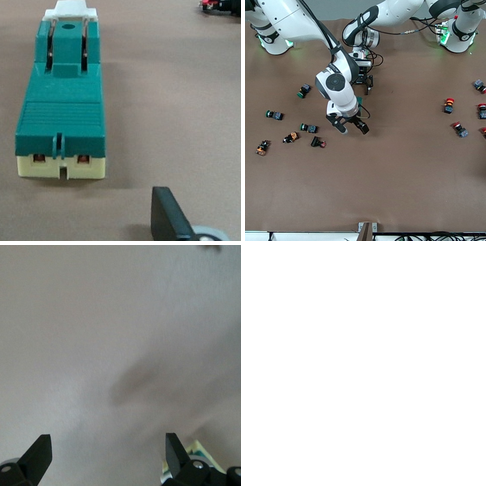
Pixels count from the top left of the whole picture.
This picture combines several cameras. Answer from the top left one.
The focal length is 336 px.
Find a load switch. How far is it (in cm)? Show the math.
Pixel: (61, 98)
Edges: (26, 89), (103, 89)
Span in the image = 103 - 26 = 77 px
True span ≈ 4.2 cm
Distance = focal length × true span / span in the image = 336 × 4.2 / 77 = 18.3 cm
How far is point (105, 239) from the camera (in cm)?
14.0
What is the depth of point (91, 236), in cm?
14.2
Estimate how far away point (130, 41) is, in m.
0.31
